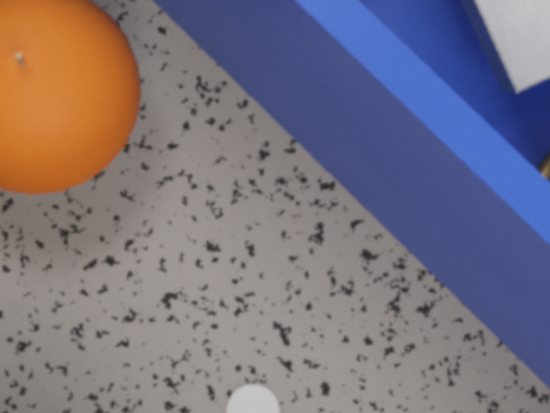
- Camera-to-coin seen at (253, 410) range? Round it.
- 66 centimetres
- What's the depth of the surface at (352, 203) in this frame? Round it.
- 68 centimetres
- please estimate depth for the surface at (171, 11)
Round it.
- 68 centimetres
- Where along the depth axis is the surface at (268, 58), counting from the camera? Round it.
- 60 centimetres
